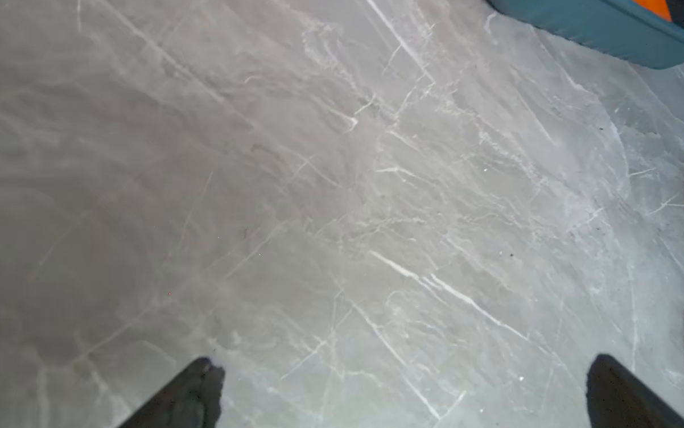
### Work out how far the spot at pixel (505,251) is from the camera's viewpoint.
Approximately 0.243 metres.

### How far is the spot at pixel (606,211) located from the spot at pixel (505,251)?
Approximately 0.140 metres.

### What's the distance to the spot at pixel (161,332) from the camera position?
Approximately 0.162 metres.

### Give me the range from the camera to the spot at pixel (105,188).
Approximately 0.160 metres.

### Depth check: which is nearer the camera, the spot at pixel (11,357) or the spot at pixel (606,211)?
The spot at pixel (11,357).

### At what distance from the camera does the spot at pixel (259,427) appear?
Approximately 0.171 metres.

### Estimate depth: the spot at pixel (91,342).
Approximately 0.153 metres.

